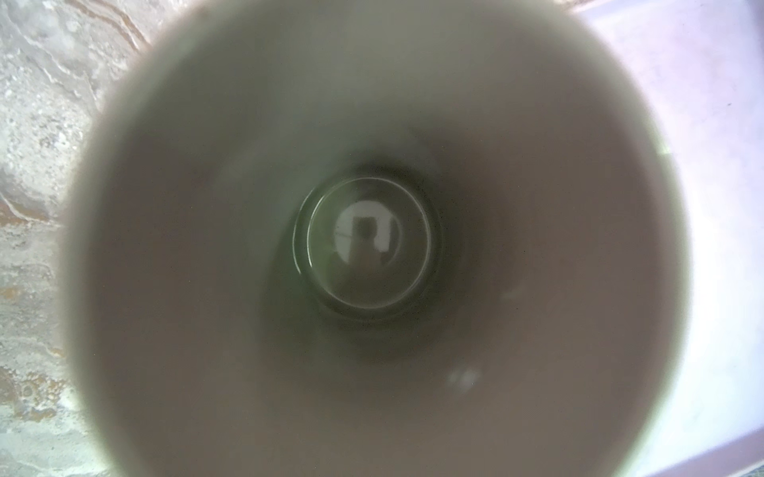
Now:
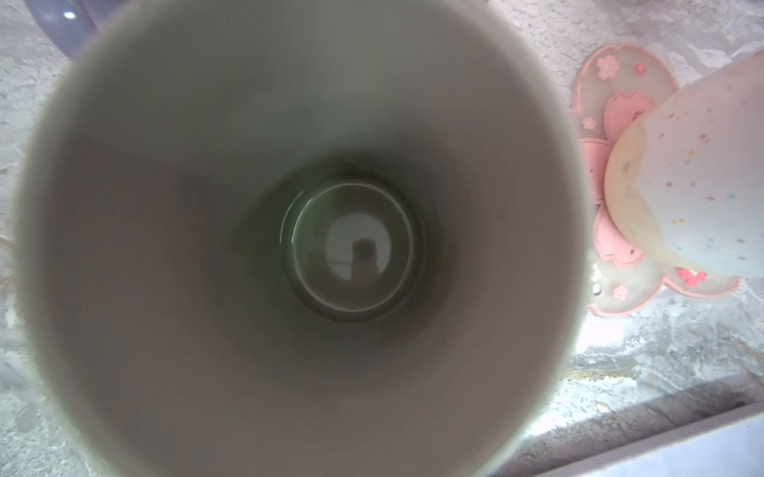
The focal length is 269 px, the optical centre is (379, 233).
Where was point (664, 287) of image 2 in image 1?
out of view
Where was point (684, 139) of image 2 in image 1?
out of view
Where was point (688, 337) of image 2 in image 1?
out of view
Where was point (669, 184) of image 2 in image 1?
out of view
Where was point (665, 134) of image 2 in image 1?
out of view
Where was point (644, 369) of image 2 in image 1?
out of view
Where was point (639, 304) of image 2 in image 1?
out of view
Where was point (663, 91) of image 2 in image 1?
out of view
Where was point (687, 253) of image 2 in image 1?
out of view
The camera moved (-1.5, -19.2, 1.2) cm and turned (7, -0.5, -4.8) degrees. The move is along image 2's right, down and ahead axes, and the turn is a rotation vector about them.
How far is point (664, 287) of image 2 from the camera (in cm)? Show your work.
Same point in image 1: out of view, so can't triangulate
Depth by eye ≈ 16.0 cm
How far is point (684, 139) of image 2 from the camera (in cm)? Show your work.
Same point in image 1: out of view, so can't triangulate
Depth by eye ≈ 11.0 cm
